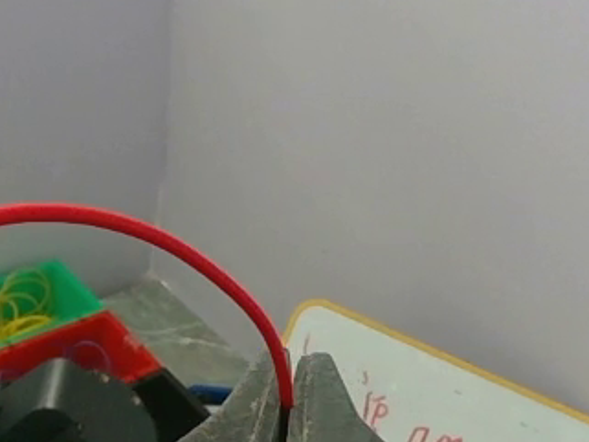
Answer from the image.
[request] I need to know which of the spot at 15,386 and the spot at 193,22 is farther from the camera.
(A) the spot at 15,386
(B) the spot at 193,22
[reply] (B) the spot at 193,22
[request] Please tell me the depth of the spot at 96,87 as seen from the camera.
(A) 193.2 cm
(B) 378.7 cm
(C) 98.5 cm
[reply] (C) 98.5 cm
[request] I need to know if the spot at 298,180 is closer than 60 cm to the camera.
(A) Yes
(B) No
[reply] (B) No
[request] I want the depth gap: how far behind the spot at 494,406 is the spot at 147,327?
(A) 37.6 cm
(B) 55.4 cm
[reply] (A) 37.6 cm
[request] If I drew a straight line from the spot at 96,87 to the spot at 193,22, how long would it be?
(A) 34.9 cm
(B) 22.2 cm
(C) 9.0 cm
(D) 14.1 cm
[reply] (D) 14.1 cm
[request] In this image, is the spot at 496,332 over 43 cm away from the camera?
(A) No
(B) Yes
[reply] (B) Yes
